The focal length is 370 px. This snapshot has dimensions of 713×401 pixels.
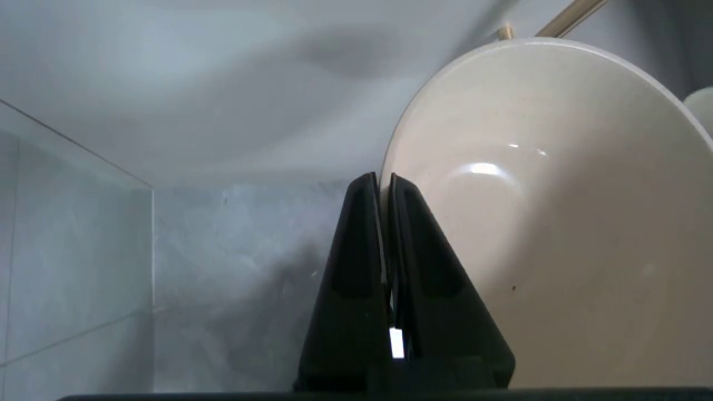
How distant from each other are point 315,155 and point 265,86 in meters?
0.204

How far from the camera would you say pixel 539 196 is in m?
0.171

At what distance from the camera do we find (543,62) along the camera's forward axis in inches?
5.30

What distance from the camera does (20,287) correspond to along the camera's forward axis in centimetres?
34.2

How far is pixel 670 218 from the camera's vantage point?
0.141 meters

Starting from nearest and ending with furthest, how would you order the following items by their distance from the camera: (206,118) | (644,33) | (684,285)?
(684,285) → (206,118) → (644,33)

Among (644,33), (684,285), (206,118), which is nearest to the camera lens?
(684,285)

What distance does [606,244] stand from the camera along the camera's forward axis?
15.8 centimetres

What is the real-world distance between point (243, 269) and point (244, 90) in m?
0.504

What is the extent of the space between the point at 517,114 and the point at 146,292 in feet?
2.259

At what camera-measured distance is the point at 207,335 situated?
68.6 cm

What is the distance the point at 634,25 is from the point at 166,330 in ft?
2.913

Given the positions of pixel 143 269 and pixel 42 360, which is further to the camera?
pixel 143 269

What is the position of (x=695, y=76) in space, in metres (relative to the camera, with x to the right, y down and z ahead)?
(0.452, -0.169, 0.471)

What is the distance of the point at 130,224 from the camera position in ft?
1.940

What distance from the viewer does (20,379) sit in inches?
13.36

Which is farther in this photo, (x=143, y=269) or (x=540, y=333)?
(x=143, y=269)

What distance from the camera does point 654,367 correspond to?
13.0cm

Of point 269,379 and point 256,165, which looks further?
point 269,379

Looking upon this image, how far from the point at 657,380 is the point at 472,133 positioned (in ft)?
0.376

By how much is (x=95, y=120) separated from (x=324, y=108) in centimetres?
19.6

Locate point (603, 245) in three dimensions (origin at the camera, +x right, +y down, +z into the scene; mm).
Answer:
(111, 18, 159)

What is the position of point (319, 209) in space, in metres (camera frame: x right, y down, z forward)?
(-0.071, 0.011, 0.761)
